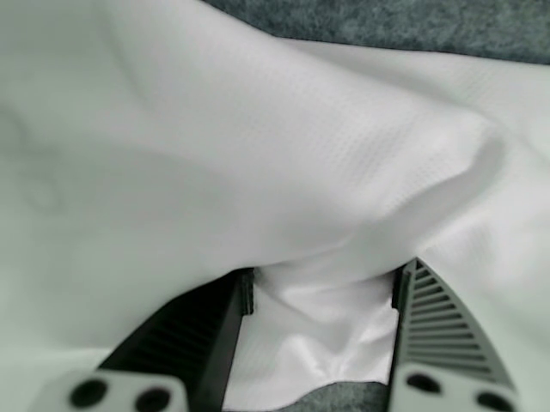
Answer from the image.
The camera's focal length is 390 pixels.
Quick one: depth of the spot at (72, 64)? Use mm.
118
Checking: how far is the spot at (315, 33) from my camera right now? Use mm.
108
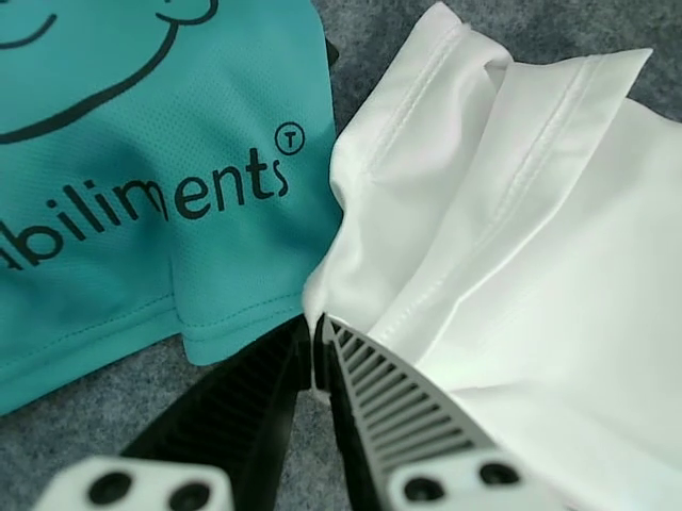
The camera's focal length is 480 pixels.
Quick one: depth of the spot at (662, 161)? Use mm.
181
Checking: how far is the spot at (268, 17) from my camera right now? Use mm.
157
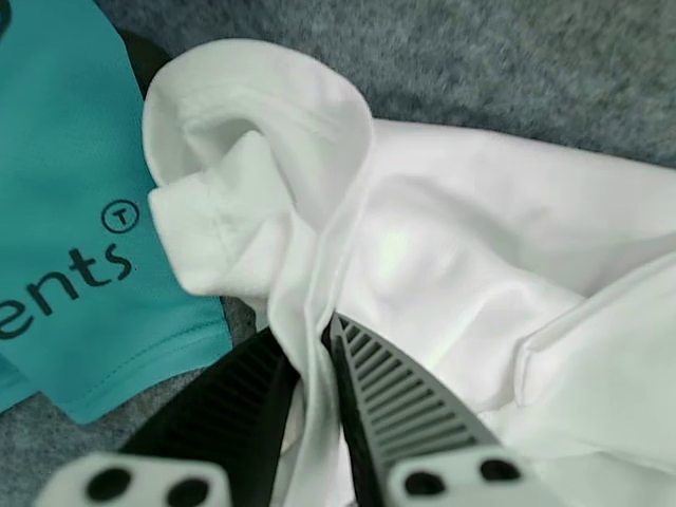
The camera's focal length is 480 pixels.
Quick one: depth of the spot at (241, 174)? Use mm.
145
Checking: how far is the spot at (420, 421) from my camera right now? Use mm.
97
